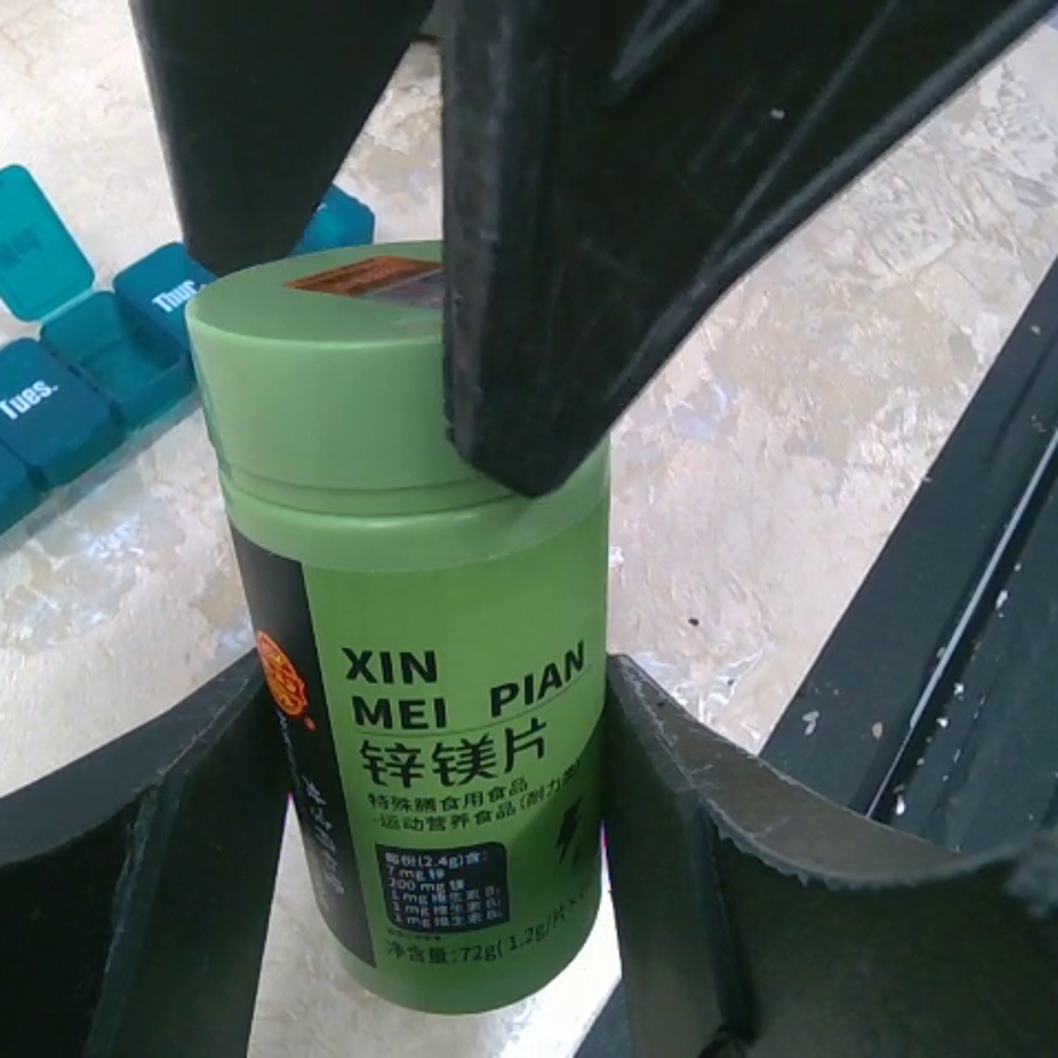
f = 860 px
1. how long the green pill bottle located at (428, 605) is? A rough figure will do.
11 cm
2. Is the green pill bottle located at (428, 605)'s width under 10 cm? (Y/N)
Y
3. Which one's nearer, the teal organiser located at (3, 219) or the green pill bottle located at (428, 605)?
the green pill bottle
